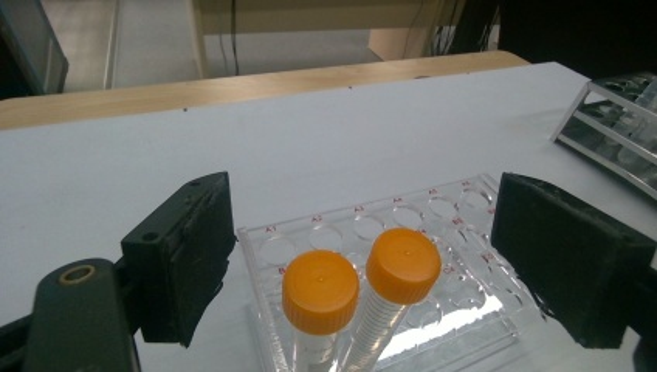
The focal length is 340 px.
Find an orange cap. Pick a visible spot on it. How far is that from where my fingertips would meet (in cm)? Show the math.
Where the fingertips would meet: at (358, 192), depth ≈ 11.2 cm
Orange cap: at (319, 278), depth ≈ 9.0 cm
Ahead = object depth - fingertip depth = 9.0 - 11.2 = -2.2 cm
Right of the fingertips ≈ -1.2 cm
Down from the fingertips ≈ 2.3 cm
Straight-line distance = √(ahead² + right² + down²) = √((-2.2)² + (-1.2)² + 2.3²) = 3.4 cm
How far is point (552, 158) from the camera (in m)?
0.36
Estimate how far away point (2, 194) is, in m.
0.25
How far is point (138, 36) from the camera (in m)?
2.21
